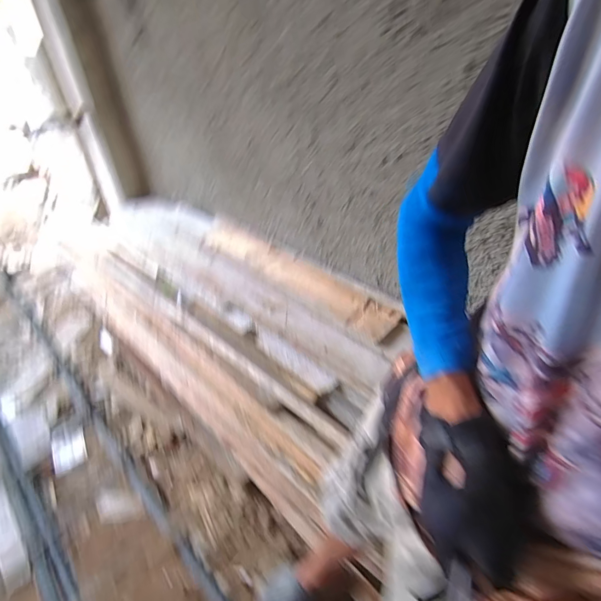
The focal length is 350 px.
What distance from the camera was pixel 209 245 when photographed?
5.508ft

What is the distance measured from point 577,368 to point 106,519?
4.787ft

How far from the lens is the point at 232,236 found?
168.0 cm

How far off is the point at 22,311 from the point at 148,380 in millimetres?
1180

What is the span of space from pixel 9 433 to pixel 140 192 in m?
1.536

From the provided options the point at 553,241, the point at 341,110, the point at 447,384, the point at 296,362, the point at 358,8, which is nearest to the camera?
the point at 553,241

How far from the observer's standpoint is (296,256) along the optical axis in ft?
4.931

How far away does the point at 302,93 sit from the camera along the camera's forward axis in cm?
116.2

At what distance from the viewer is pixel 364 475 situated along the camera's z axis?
1.944 feet

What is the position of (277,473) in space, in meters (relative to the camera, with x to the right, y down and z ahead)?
(-0.076, 0.582, 1.187)

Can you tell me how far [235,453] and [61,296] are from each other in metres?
1.573

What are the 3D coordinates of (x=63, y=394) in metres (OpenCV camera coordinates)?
(-1.046, 0.413, 1.559)

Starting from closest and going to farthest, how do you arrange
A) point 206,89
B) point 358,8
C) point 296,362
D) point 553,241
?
point 553,241 < point 358,8 < point 296,362 < point 206,89

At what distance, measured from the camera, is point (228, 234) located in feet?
5.587

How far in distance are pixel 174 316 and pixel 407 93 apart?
1234 mm

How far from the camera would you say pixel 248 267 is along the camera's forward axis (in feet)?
4.901

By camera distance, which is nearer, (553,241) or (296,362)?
(553,241)

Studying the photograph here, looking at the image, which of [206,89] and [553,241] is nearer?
[553,241]

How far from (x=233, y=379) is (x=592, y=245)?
127.4 cm

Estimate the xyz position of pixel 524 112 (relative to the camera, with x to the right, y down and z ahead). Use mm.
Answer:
(167, -140, 263)

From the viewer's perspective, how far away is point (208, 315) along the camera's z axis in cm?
150.6

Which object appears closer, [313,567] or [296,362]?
[313,567]

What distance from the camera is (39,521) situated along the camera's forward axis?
39.0cm
